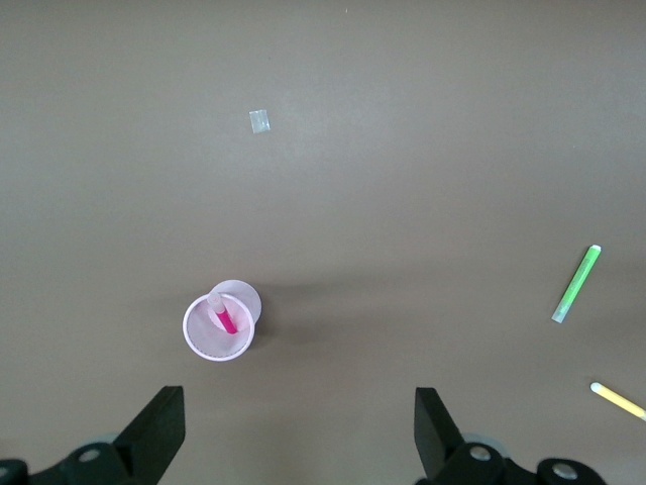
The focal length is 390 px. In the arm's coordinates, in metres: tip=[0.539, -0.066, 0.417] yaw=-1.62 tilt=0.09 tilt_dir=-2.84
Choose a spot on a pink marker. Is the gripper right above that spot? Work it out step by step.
Pink marker: pixel (214, 300)
Going straight down, the gripper lands at: (310, 240)
Gap right in the image ≈ -0.119 m
Gap up in the image ≈ -0.057 m
Image right, in the arm's axes = (cos(yaw), sin(yaw)) = (cos(-1.62), sin(-1.62)) = (-0.049, -0.999)
Image up, in the arm's axes = (-sin(yaw), cos(yaw)) = (0.999, -0.049)
Move = gap right · image right + gap up · image up = -0.119 · (-0.049, -0.999) + (-0.057) · (0.999, -0.049) = (-0.051, 0.122) m
New position = tip + move = (0.539, -0.066) + (-0.051, 0.122) = (0.488, 0.056) m
Length of the move = √((-0.051)² + 0.122²) = 0.132 m
Lined up (within 0.02 m)? 0.132 ≥ 0.02, so no
